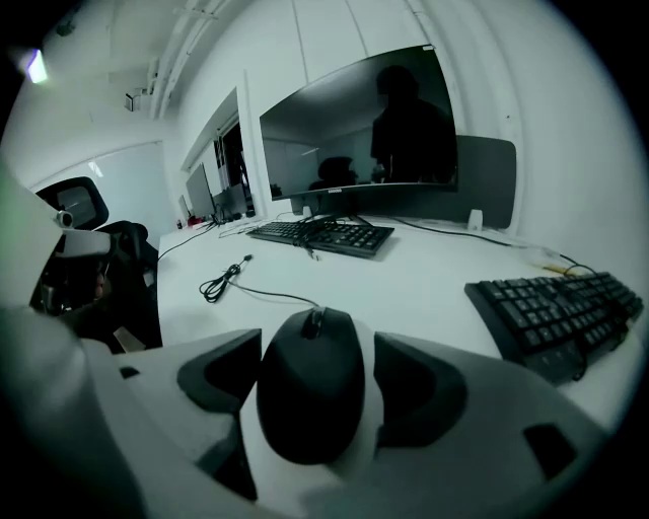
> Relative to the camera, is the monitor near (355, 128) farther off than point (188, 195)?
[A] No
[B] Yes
A
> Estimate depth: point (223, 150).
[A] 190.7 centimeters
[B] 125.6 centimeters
B
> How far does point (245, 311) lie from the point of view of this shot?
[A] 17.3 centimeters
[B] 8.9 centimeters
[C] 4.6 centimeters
A
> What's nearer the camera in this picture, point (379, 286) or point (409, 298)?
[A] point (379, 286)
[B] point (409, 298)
B
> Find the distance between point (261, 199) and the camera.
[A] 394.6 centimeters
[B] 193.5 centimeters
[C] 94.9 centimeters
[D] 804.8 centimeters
C
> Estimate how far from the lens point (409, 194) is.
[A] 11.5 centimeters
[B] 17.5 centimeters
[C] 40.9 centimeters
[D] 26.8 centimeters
C
